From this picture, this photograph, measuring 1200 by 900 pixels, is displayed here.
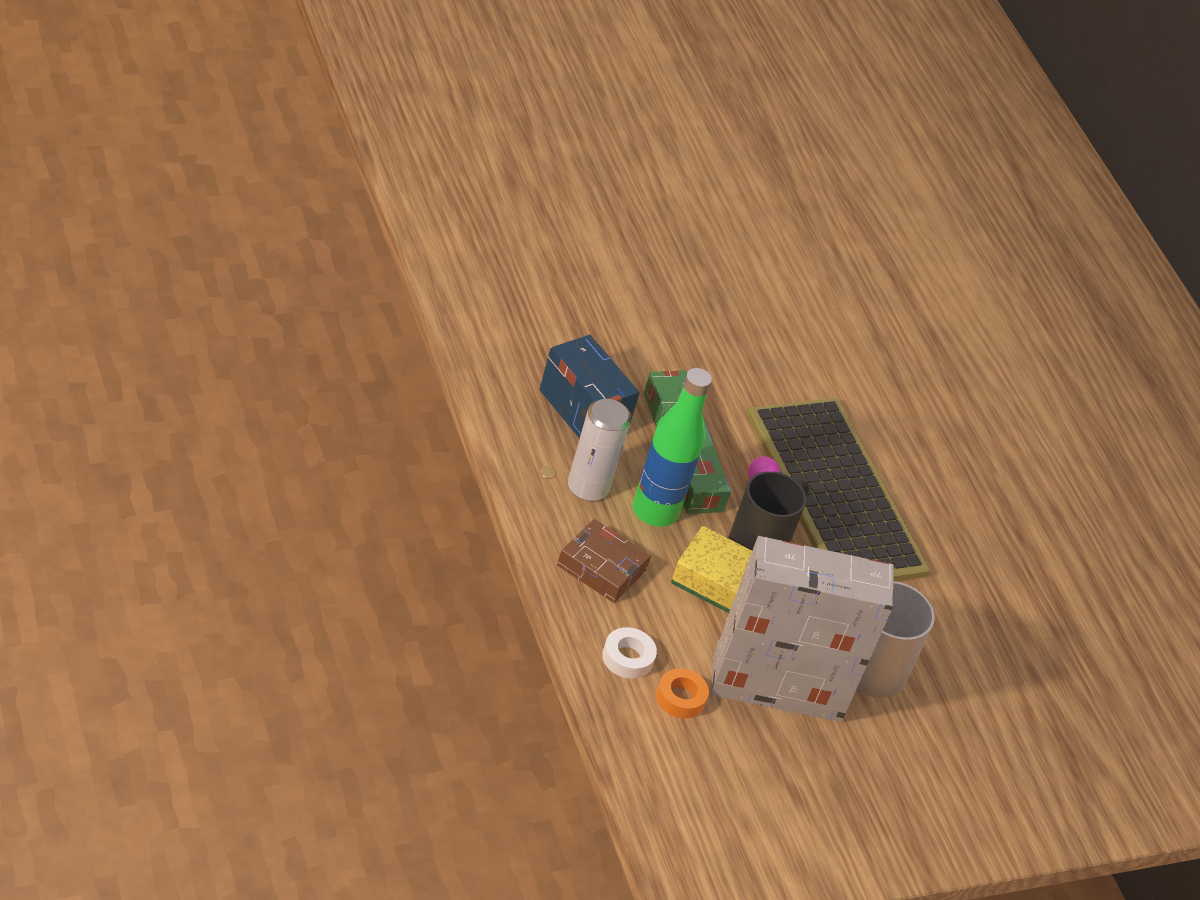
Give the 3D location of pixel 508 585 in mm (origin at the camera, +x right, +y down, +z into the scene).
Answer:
(-150, 222, 4109)

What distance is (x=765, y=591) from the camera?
277.7 cm

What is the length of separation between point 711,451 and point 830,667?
38.9cm

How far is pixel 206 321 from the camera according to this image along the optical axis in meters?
4.386

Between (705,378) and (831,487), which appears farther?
(831,487)

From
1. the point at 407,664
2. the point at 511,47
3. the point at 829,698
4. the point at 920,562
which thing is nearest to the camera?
the point at 829,698

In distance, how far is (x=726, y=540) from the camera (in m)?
3.031

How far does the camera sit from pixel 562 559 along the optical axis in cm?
298.9

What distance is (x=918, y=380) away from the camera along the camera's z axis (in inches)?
132.38

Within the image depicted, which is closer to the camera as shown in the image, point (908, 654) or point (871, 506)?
point (908, 654)

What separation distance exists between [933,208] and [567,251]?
57.8 cm

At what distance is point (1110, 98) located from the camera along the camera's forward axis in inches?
147.78

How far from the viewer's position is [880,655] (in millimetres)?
2910

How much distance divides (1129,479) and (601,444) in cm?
76.1

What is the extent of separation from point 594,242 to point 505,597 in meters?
0.861

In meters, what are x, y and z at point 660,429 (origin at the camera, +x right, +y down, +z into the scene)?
(0.072, -0.024, 2.990)

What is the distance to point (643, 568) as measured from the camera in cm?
300.7
